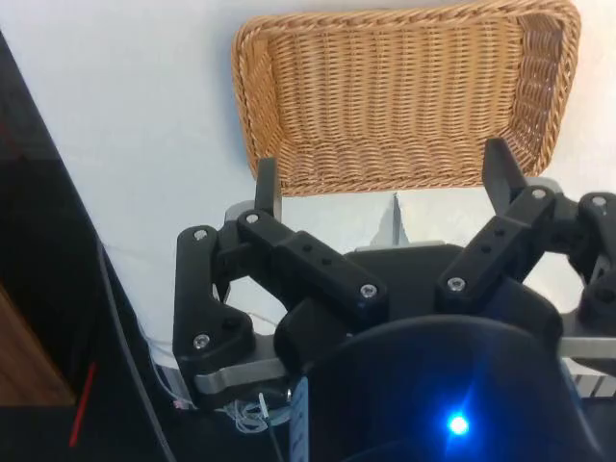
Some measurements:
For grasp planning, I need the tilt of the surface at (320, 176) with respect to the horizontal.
73 deg.
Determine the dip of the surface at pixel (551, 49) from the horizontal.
69 deg.
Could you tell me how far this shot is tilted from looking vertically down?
45 deg.
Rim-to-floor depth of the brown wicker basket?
5cm.
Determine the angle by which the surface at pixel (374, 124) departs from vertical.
88 deg.
